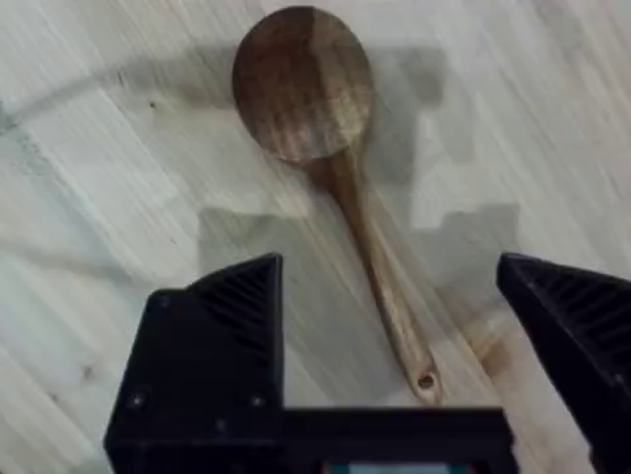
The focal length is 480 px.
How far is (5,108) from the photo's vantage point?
0.24m

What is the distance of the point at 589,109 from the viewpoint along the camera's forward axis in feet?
0.94

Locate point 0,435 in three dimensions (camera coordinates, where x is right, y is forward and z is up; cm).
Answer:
(-19.1, 27.7, -12.0)

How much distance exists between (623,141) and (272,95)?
0.21 meters

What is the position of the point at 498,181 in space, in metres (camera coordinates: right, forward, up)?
(0.106, 0.288, 0.033)

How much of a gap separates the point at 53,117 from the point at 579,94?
29.3 cm

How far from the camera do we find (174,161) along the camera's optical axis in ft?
0.86

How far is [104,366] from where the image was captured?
0.28 metres

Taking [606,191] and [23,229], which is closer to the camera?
[23,229]

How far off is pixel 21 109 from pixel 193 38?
0.10m

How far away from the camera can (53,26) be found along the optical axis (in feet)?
0.79

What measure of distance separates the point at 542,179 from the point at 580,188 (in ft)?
0.08

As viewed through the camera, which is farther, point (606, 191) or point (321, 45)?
point (606, 191)

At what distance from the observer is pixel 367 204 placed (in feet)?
0.92

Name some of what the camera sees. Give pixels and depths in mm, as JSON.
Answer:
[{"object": "brown wooden spoon", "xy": [326, 158], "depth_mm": 269}]

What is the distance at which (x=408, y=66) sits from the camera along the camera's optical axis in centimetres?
26.9

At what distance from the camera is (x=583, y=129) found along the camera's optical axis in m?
0.29
